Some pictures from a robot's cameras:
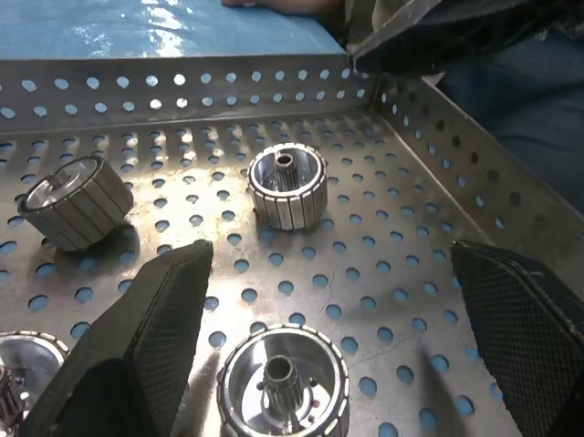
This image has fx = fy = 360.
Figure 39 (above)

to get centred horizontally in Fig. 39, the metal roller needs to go right.
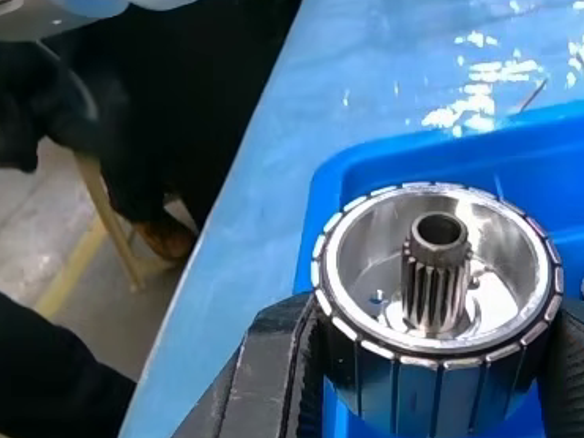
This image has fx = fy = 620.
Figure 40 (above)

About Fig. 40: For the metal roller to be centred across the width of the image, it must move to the left.
